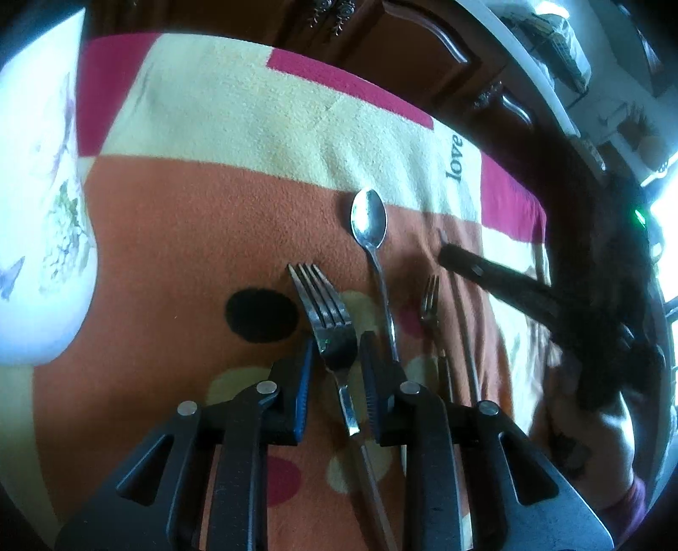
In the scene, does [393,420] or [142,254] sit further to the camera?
[142,254]

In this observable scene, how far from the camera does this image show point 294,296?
5.27 inches

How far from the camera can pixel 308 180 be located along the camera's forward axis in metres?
0.164

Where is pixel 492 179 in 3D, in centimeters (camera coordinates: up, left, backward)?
(11.9, -19.2, -26.0)

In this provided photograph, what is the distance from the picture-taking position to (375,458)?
0.116 meters

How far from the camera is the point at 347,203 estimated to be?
0.174m

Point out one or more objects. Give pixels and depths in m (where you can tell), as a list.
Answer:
- silver spoon (369, 221): 0.173 m
- large silver fork (335, 339): 0.119 m
- small gold fork (430, 297): 0.177 m
- white floral cup (38, 212)
- wooden chopstick (464, 339): 0.185 m

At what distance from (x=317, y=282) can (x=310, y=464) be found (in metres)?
0.092

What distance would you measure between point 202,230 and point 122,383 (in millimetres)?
86

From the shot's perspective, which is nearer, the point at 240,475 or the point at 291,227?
the point at 240,475

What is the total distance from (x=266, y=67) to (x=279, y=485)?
251mm

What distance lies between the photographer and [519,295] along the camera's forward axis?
0.097 m

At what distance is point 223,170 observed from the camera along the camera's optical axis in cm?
13.8

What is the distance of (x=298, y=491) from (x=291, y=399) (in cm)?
6.4

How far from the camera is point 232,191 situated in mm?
137

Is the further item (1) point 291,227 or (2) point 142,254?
(1) point 291,227

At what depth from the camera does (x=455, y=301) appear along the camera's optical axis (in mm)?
195

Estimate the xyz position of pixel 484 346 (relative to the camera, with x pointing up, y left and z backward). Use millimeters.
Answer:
(-59, -128, -193)
